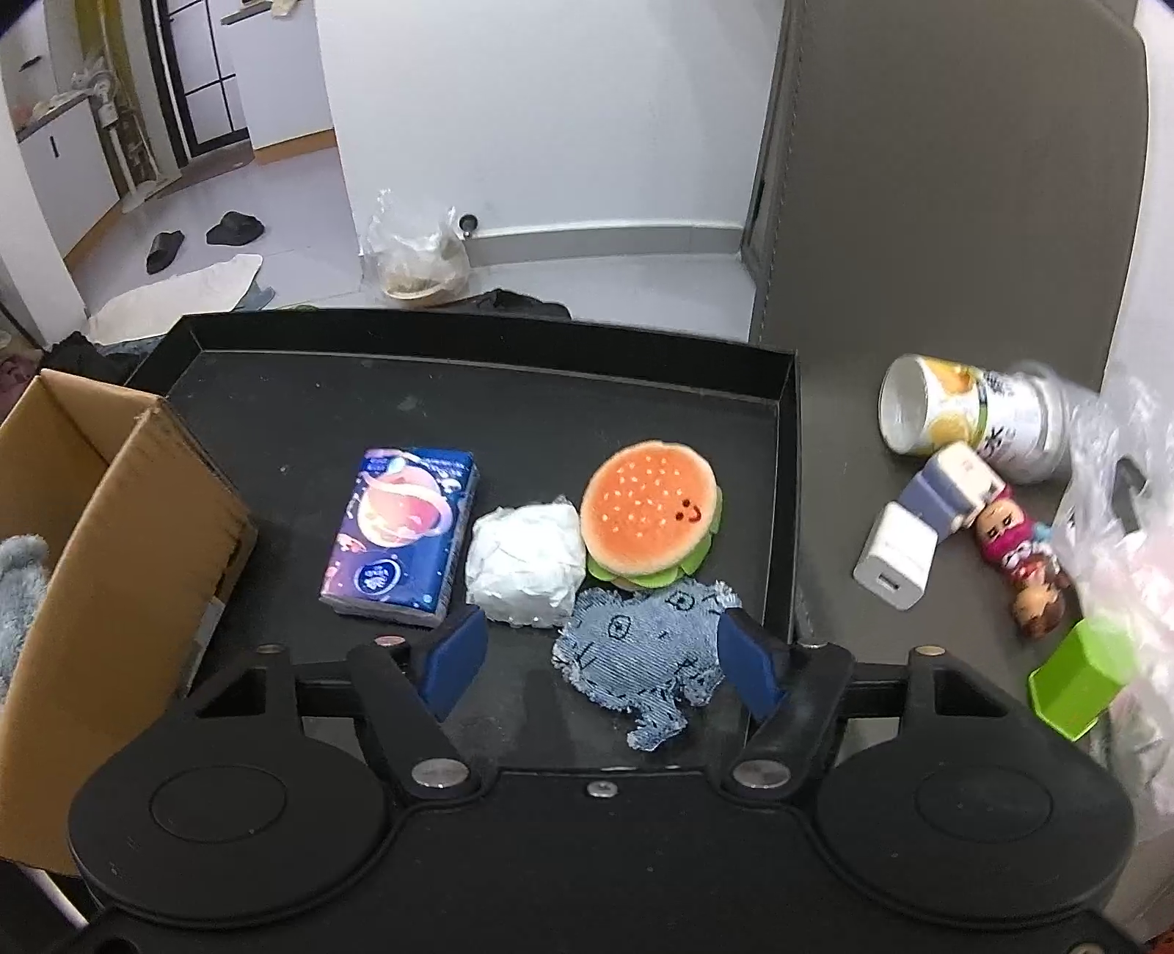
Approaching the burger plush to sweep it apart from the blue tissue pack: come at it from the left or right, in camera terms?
Left
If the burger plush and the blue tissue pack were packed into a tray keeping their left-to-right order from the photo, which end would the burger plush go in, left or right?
Right
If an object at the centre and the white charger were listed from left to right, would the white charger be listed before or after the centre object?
After
